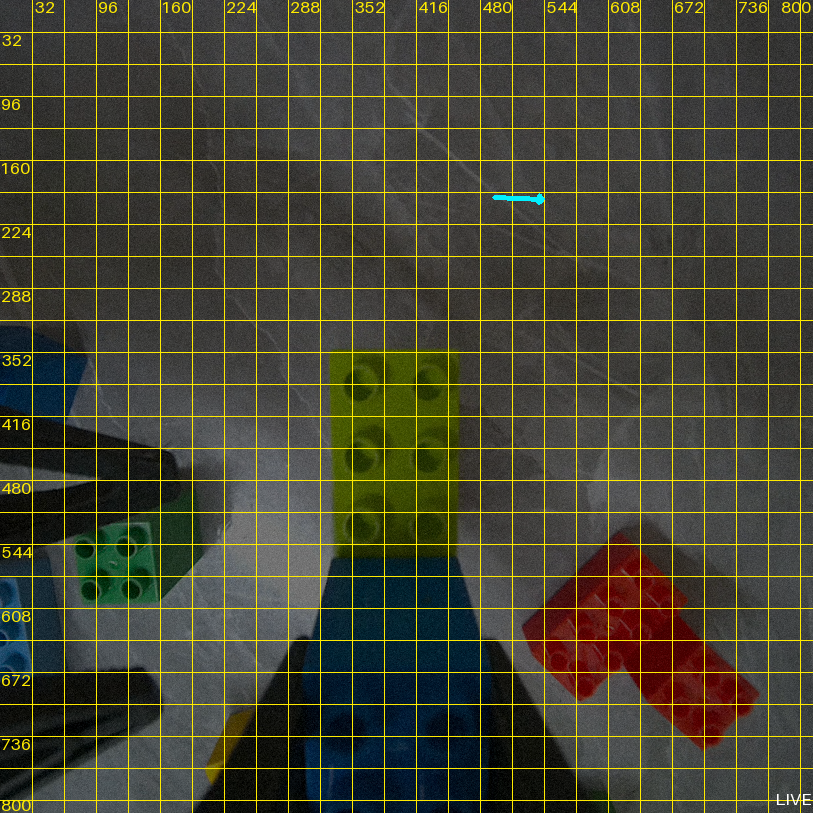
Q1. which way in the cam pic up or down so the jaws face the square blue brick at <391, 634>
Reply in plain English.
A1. Up, toward the square blue brick at <391, 634>.

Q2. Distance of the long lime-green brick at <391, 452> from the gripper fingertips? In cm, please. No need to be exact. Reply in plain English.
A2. 4 centimeters from the fingertips.

